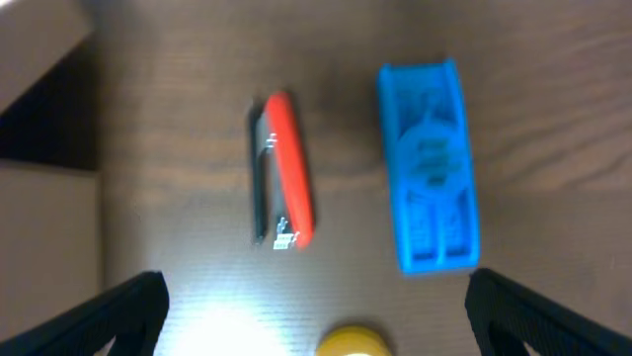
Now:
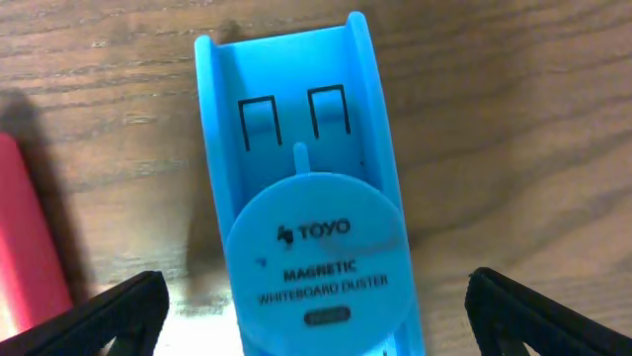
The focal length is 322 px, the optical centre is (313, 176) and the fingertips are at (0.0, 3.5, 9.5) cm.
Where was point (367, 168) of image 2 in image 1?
[453, 120]
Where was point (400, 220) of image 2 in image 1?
[465, 143]
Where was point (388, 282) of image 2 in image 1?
[460, 168]
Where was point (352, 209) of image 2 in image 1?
[447, 137]
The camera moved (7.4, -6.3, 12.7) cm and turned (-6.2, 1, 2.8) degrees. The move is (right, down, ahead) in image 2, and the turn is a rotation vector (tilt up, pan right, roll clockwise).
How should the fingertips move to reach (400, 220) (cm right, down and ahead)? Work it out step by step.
Match in image 1: (465, 143)
Lens distortion: small
With the camera's turn undone = (465, 143) rotated by (6.2, -1, -2.8) degrees = (458, 100)
Shift in y = 100 - 220 = -120 px
Pixels from centre = 100 - 176 = -76 px
Depth = (focal length · move down - pixels from centre · move ahead) / shift = (322 · (-6.3) - (-76) · 12.7) / (-120) = (-2028.6 - (-965.2)) / (-120) = -1063.4 / (-120) = 8.9 cm
Right of the camera = (x - centre x) · depth / focal length = (400 - 313) · 8.9 / 322 = 2.4 cm
Down from the camera = (y - centre y) · depth / focal length = (220 - 176) · 8.9 / 322 = 1.2 cm
Offset = (right, down, depth) - fingertips = (2.4, 1.2, 8.9) - (0.0, 3.5, 9.5) = (2.4, -2.3, -0.6) cm
Is that point where the fingertips would close? no
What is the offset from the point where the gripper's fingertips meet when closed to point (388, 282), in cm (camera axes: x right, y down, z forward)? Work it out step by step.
Match in image 1: (460, 168)
Lens distortion: small
With the camera's turn undone = (460, 168) rotated by (6.2, -1, -2.8) degrees = (453, 126)
Shift in y = 126 - 282 = -156 px
Pixels from centre = 126 - 176 = -50 px
Depth = (focal length · move down - pixels from centre · move ahead) / shift = (322 · (-6.3) - (-50) · 12.7) / (-156) = (-2028.6 - (-635)) / (-156) = -1393.6 / (-156) = 8.9 cm
Right of the camera = (x - centre x) · depth / focal length = (388 - 313) · 8.9 / 322 = 2.1 cm
Down from the camera = (y - centre y) · depth / focal length = (282 - 176) · 8.9 / 322 = 2.9 cm
Offset = (right, down, depth) - fingertips = (2.1, 2.9, 8.9) - (0.0, 3.5, 9.5) = (2.1, -0.6, -0.6) cm
Is that point where the fingertips would close? maybe
